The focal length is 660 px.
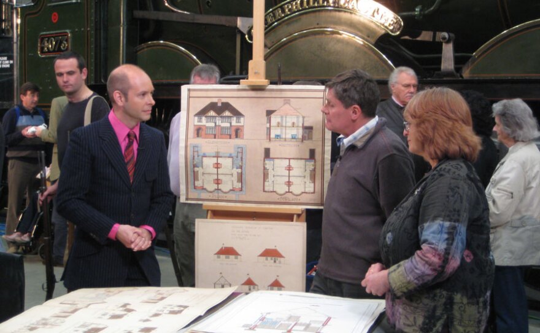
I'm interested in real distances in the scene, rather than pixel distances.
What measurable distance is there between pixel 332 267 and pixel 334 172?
1.20 ft

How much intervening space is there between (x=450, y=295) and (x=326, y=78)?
3.58 meters

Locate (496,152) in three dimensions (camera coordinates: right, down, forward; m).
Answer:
(1.30, -0.08, 3.79)

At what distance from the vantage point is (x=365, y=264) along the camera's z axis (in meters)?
2.41

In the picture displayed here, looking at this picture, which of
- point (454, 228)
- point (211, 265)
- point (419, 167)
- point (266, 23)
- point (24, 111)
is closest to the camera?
point (454, 228)

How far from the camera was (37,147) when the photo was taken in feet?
21.3

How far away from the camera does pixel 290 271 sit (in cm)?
299

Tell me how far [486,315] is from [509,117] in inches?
77.4

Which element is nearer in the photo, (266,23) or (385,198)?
(385,198)

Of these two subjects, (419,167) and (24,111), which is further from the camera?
(24,111)

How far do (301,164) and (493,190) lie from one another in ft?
3.53

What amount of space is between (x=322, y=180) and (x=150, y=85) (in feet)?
3.05

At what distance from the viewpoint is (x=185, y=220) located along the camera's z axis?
3785 mm

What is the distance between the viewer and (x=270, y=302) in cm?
185

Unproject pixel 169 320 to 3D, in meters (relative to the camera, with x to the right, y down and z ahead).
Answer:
(-0.26, 0.39, 1.69)

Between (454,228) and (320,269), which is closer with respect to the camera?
(454,228)

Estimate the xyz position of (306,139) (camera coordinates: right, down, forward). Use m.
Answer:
(0.17, -0.12, 3.05)

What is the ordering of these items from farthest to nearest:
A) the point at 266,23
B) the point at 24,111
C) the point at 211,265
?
the point at 24,111
the point at 266,23
the point at 211,265

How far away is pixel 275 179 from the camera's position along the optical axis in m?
3.07

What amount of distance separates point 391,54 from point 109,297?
4098 mm

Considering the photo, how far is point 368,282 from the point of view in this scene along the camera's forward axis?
1873mm

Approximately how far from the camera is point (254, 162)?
310 cm

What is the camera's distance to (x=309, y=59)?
5.21 metres
